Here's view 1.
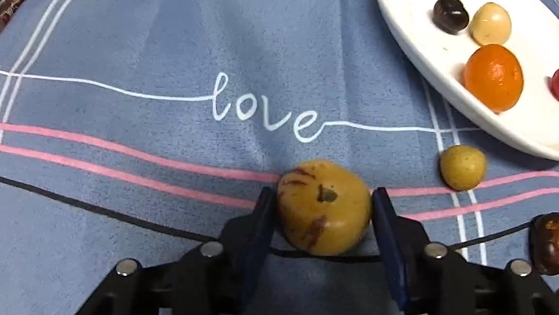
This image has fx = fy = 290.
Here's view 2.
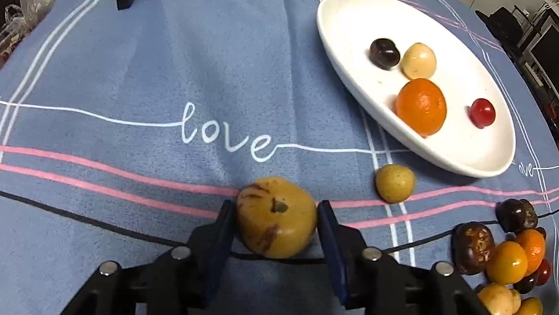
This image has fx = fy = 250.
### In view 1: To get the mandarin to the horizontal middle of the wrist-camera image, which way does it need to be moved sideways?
left

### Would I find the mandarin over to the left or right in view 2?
right

